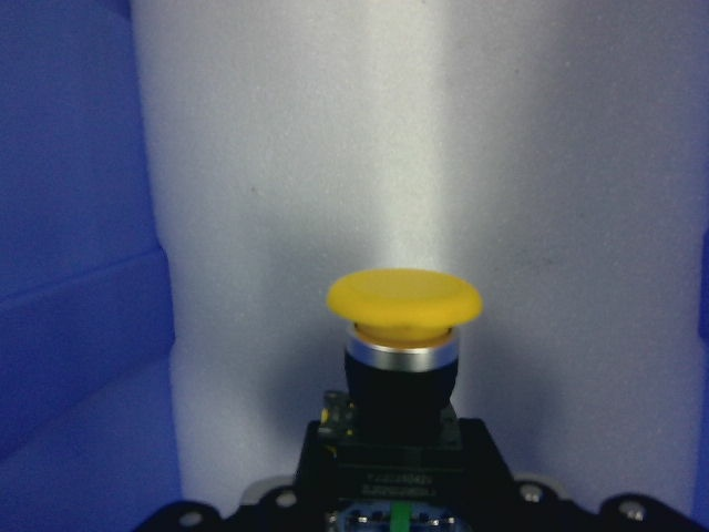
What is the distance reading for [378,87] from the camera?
0.157 m

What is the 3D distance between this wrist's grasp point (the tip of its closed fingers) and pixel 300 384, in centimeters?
3.9

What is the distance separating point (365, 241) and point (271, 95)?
2.12 inches

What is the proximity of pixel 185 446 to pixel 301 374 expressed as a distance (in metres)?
0.051

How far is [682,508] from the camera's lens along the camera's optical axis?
0.171 m

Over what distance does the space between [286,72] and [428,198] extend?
0.059 metres

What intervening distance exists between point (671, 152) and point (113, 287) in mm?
166

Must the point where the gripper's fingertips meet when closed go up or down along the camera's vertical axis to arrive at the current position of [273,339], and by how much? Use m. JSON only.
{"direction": "up", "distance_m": 0.033}

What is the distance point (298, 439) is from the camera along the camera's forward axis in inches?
7.10

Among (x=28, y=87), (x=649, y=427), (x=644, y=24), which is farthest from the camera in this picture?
(x=649, y=427)

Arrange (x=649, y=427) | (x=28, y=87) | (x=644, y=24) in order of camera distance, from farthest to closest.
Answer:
(x=649, y=427) → (x=644, y=24) → (x=28, y=87)

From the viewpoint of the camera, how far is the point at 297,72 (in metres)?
0.158

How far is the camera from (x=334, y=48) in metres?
0.156

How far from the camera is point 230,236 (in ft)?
0.555

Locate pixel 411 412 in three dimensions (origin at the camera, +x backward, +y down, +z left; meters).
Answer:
(-0.131, 0.037, -0.014)

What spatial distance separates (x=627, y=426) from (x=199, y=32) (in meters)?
0.186

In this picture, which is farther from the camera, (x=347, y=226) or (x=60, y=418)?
(x=347, y=226)

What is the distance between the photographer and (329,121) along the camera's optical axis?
0.524ft

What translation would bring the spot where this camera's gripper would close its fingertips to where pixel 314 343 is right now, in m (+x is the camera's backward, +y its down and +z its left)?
(-0.013, -0.032, 0.026)

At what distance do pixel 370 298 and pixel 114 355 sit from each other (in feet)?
0.241

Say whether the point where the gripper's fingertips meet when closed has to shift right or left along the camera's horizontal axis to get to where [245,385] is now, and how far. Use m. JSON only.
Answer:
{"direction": "left", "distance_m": 0.051}

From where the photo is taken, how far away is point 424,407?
0.432ft

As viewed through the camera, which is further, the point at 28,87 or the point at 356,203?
the point at 356,203

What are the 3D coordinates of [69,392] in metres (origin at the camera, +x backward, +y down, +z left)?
(-0.125, 0.031, 0.070)

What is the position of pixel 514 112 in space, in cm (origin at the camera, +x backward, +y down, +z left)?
(-15.5, -4.7, -4.8)

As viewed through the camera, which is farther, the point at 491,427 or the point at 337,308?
the point at 491,427

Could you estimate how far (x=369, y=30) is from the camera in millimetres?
154
